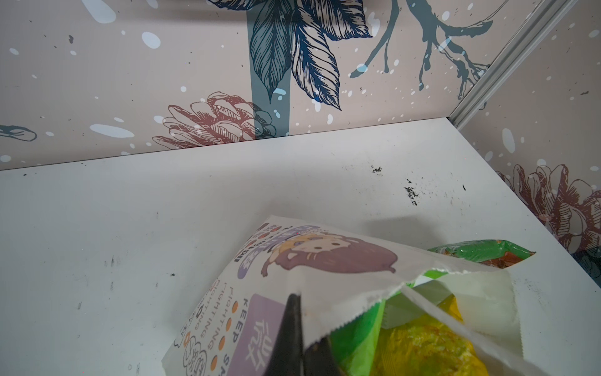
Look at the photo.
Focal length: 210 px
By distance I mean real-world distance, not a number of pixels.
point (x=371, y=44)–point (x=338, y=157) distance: 235 mm
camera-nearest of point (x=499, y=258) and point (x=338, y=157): point (x=499, y=258)
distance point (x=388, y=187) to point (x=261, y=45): 384 mm
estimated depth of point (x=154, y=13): 310 mm
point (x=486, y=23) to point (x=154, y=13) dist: 668 mm
